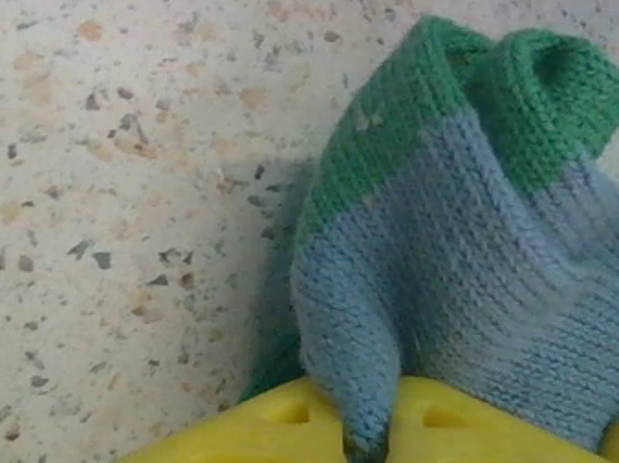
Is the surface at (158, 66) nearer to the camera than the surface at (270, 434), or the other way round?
the surface at (270, 434)
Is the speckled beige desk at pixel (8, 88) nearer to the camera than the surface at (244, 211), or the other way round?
the speckled beige desk at pixel (8, 88)
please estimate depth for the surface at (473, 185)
~0.080 m
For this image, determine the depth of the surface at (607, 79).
~0.082 m
